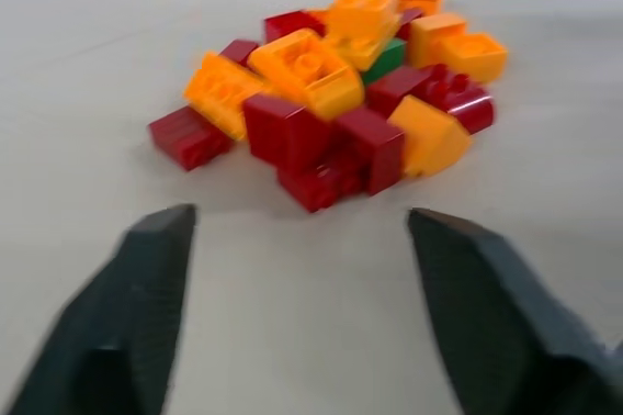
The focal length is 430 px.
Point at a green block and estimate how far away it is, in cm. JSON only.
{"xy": [389, 59], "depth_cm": 22.9}
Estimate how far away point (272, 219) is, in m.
0.191
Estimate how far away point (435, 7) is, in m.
0.297
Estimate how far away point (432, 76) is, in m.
0.216
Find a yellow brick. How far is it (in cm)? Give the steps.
Location: (437, 137)
Opposite edges: (421, 100), (441, 169)
Size in the image = √((441 − 421)² + (169 − 100)²) = 72 px
Real size ≈ 3.3 cm
Depth = focal length × real size ÷ size in the image = 430 × 3.3 ÷ 72 = 19.7 cm
